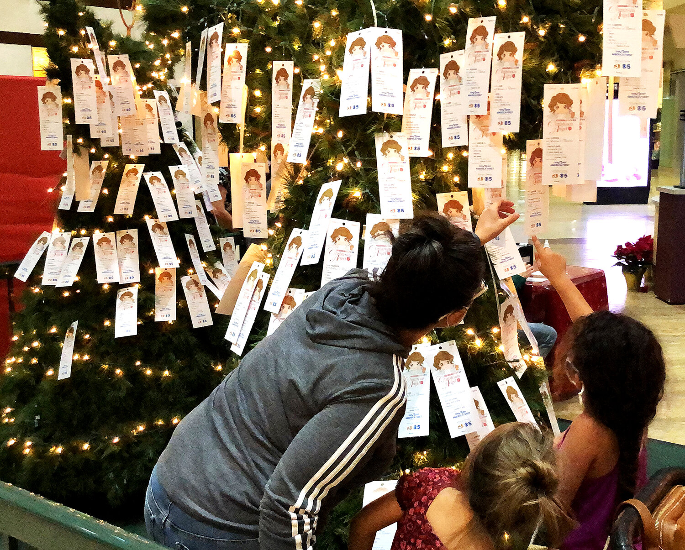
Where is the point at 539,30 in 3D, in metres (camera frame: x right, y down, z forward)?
(0.59, -0.73, 1.92)

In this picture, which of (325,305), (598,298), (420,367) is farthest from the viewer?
(598,298)

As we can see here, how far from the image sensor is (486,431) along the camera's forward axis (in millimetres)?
2033

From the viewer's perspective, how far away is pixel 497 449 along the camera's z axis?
127cm

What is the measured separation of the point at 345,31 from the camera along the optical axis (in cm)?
207

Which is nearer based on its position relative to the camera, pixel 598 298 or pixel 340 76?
pixel 340 76

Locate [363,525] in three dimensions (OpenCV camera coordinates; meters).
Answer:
(0.05, 0.58, 1.49)

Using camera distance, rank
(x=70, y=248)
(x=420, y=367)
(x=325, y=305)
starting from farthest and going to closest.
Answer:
1. (x=70, y=248)
2. (x=420, y=367)
3. (x=325, y=305)

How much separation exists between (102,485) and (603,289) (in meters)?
3.32

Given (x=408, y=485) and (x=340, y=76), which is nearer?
(x=408, y=485)

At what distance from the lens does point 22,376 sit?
9.81ft

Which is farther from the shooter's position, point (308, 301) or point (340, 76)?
point (340, 76)

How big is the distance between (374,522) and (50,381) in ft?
6.61

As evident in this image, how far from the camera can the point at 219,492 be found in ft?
4.04

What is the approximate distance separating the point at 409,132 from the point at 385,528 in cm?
122

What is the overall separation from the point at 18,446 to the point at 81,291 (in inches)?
29.5

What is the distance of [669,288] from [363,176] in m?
5.09

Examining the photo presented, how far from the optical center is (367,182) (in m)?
2.04

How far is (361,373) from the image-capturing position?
3.72ft

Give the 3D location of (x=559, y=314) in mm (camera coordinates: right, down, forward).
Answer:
(1367, 250, 4066)

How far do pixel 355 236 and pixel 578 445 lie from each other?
35.3 inches

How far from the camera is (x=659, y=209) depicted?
625cm

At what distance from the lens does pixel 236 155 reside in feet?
8.89
